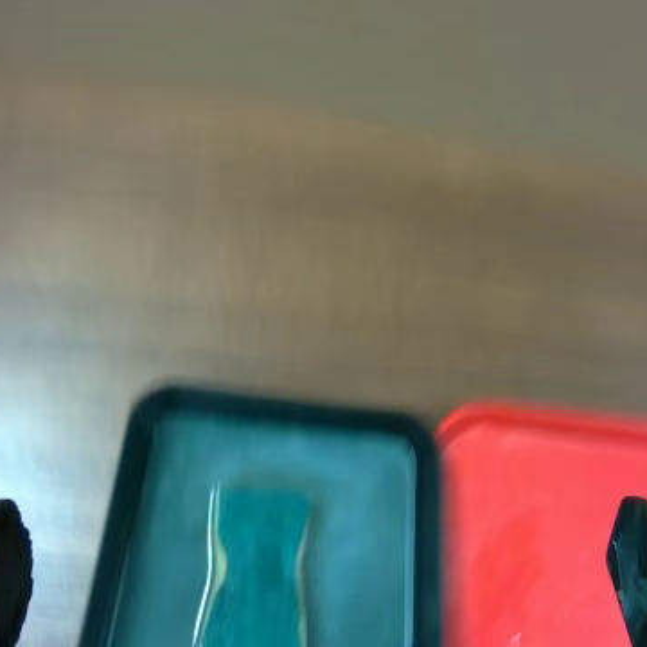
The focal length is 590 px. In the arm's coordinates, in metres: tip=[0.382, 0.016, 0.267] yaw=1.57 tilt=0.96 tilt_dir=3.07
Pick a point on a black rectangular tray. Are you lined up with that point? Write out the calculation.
Black rectangular tray: pixel (353, 455)
Where the gripper would land if it went straight down: (267, 605)
Gap right in the image ≈ 0.052 m
Gap up in the image ≈ 0.091 m
Image right, in the arm's axes = (cos(yaw), sin(yaw)) = (cos(1.57), sin(1.57)) = (0.001, 1.000)
Image up, in the arm's axes = (-sin(yaw), cos(yaw)) = (-1.000, 0.001)
Move = gap right × image right + gap up × image up = 0.052 × (0.001, 1.000) + 0.091 × (-1.000, 0.001) = (-0.091, 0.052) m
New position = tip + move = (0.382, 0.016) + (-0.091, 0.052) = (0.291, 0.068) m
Distance to move = √((-0.091)² + 0.052²) = 0.105 m
Lined up (within 0.02 m)? 0.105 ≥ 0.02, so no
